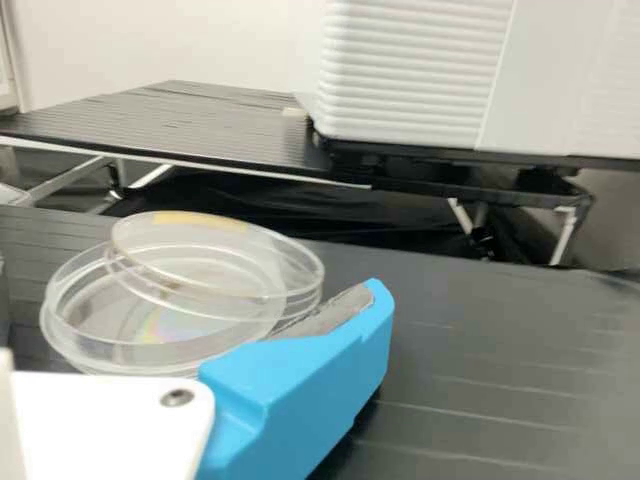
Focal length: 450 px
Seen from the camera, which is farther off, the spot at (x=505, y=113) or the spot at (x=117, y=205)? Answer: The spot at (x=117, y=205)
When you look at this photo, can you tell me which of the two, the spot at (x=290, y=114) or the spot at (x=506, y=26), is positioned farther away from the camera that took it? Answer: The spot at (x=290, y=114)
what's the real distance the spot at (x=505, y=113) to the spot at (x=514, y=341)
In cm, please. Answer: 23.0 cm
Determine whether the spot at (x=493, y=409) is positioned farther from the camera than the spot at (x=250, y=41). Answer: No
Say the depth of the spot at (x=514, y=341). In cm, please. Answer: 18.8 cm
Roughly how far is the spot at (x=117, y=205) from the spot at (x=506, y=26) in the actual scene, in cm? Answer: 69.1 cm
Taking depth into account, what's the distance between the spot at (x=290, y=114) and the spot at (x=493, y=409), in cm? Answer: 69.2 cm
